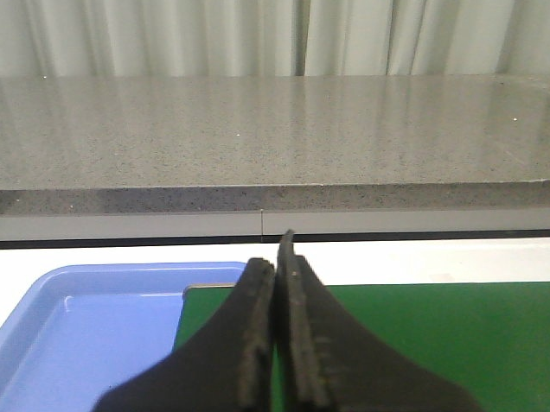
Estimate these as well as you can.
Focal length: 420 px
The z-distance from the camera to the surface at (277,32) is 40.9 inches.
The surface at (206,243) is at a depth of 24.4 inches.
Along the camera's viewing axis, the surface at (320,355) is 2.7 inches out.
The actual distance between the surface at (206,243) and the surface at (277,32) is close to 25.7 inches.
